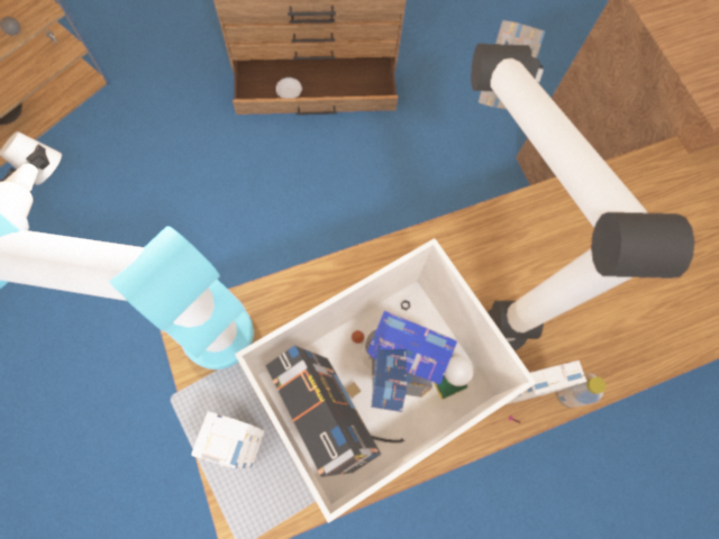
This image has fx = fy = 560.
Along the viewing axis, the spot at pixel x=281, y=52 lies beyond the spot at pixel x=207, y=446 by 121 centimeters.
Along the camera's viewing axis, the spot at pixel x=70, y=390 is 183 centimeters out.
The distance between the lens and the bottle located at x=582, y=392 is 105 centimeters.
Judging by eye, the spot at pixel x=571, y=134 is 75 centimeters from the camera.
